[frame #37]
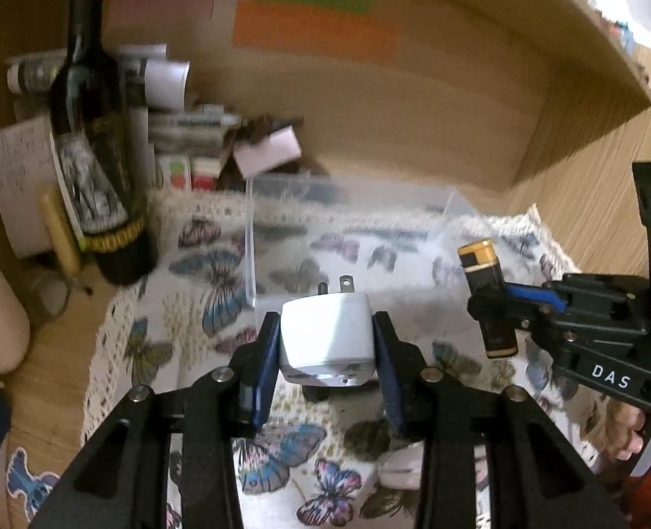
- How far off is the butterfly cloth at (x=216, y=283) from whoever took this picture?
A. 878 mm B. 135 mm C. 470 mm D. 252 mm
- D
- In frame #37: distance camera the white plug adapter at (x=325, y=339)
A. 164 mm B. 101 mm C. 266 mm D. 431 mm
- B
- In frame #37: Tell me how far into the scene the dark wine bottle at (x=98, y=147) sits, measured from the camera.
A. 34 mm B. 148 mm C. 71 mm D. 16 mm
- B
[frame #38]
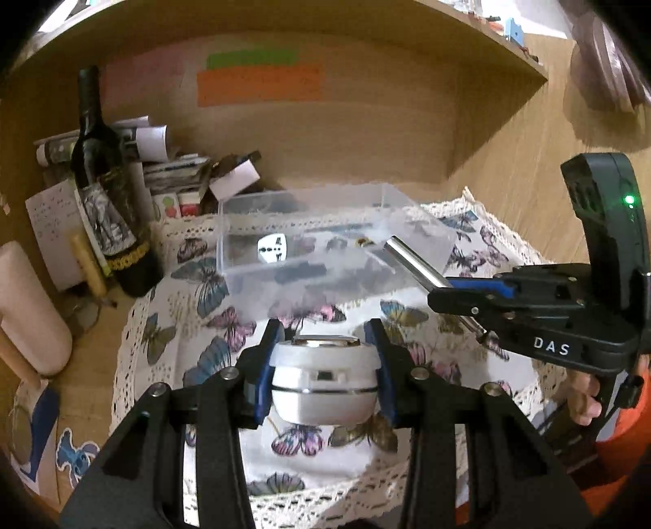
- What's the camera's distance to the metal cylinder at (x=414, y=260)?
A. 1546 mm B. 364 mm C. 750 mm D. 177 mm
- D
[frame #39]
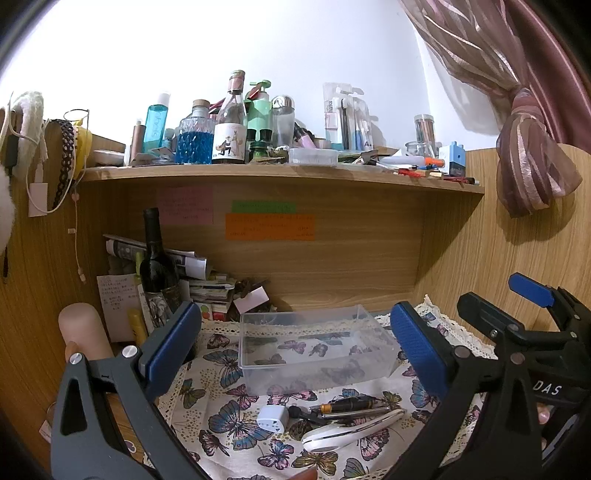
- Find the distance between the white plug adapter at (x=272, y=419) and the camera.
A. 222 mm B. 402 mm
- A
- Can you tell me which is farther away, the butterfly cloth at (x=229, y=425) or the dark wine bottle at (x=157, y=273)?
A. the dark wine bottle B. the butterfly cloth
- A
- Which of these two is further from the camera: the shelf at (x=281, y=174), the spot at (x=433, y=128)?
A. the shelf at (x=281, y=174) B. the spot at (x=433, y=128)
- B
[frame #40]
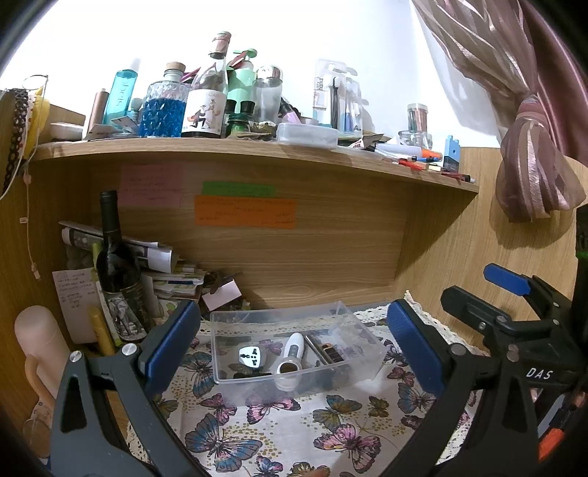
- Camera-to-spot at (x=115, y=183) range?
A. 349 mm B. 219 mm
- A
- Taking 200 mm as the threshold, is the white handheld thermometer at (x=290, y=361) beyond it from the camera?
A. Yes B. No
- A
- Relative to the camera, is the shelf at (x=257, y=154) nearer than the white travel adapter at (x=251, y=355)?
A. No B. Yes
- B
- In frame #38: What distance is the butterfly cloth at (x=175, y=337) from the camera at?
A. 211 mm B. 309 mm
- A
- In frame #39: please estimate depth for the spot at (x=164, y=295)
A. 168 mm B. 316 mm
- B
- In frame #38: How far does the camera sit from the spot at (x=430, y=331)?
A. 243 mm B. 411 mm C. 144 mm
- A
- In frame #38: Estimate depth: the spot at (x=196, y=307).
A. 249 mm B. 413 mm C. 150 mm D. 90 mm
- A
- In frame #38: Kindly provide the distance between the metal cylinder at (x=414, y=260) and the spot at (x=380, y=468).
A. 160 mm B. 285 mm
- A
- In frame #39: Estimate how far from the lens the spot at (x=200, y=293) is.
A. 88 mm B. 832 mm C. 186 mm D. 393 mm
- D
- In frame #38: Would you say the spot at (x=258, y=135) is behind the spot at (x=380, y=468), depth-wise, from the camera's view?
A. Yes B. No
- A
